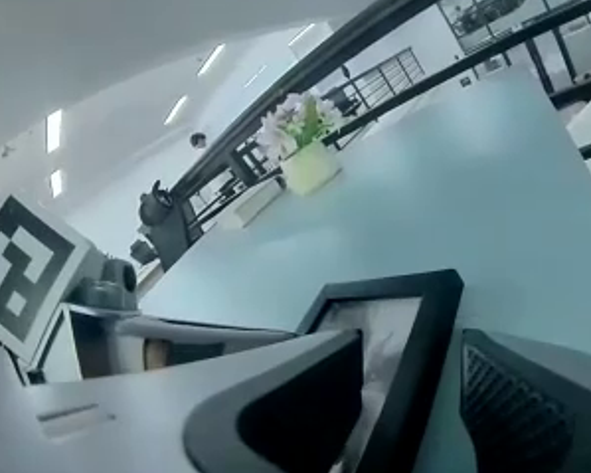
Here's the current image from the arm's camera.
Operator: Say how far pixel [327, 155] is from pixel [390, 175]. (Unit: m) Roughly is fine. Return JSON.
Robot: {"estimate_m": 0.22}
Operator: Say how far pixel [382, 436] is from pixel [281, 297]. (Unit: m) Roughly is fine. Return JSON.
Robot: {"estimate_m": 0.21}
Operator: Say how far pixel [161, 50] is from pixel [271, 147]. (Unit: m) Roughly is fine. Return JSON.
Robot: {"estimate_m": 2.89}
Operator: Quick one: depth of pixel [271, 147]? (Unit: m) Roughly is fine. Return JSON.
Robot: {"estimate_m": 0.54}
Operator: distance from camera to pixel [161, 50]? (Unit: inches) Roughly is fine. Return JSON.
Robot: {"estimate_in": 103}
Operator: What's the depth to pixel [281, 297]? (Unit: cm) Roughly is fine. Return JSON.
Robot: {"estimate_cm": 32}
